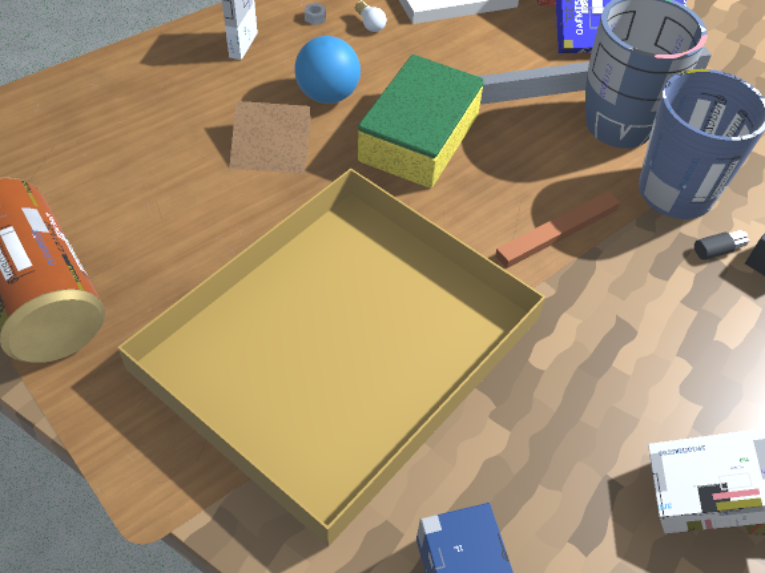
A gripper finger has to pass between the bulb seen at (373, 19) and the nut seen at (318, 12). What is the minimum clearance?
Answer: 3 centimetres.
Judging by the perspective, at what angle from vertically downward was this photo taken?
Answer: 37 degrees.
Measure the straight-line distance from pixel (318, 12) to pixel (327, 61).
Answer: 14 centimetres.
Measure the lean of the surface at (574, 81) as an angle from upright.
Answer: 0 degrees.
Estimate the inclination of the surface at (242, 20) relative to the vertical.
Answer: 1 degree.
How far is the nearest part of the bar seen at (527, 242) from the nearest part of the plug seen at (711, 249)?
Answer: 7 centimetres.
